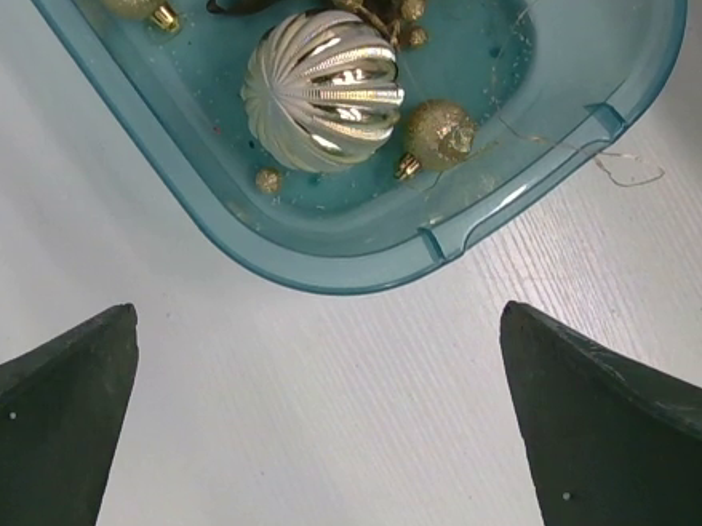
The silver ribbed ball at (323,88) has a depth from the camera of 27 cm.
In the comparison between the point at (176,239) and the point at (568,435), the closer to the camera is the point at (568,435).
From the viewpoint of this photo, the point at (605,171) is 36 cm away.
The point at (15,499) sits 9 cm from the camera.
